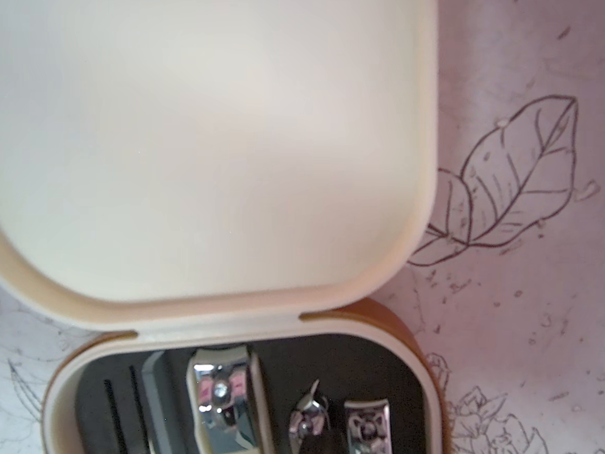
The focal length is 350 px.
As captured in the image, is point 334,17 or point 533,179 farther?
point 533,179

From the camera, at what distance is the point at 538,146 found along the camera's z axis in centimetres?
9.1

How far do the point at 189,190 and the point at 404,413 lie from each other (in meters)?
0.077

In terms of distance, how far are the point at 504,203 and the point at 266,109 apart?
0.068 metres

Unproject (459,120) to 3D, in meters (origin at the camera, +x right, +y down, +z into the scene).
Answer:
(0.042, -0.026, 0.092)

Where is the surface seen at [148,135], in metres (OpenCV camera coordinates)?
(-0.031, -0.017, 0.074)

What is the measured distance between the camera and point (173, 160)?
7.5cm

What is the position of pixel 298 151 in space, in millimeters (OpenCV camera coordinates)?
(-1, -15, 76)

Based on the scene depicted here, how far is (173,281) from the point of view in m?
0.085

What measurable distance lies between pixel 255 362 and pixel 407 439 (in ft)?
0.155

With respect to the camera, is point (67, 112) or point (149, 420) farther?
point (149, 420)

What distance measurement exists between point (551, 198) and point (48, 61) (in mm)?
120

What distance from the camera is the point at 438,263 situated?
0.319ft

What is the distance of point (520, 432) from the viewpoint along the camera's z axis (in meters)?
0.101

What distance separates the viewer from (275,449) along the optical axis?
95 mm

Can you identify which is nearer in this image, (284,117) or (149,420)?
(284,117)

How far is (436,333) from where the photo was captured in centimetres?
10.0

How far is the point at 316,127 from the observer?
75mm

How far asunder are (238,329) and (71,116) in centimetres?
5.5

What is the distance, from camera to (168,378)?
3.70 inches
